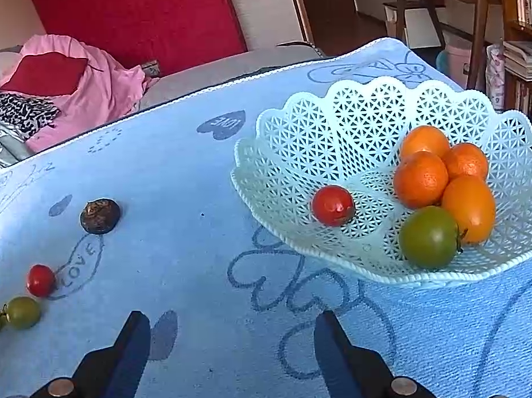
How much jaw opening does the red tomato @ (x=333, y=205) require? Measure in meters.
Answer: 0.028 m
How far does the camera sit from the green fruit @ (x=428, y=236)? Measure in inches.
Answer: 6.5 in
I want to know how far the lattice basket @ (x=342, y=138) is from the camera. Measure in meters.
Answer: 0.273 m
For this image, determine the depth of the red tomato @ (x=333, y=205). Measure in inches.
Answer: 8.5 in
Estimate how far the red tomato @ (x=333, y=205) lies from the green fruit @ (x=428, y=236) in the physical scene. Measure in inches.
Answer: 2.6 in
